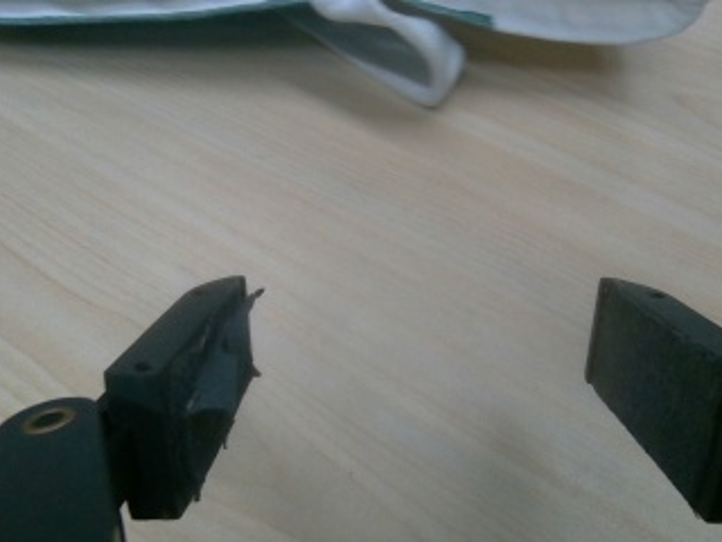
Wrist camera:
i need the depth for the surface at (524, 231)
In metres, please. 0.191
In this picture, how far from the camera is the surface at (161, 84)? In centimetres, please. 23.3
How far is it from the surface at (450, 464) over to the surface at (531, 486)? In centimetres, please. 2.5
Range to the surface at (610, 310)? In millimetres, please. 93
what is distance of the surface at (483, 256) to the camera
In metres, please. 0.187
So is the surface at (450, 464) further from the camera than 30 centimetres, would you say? No.
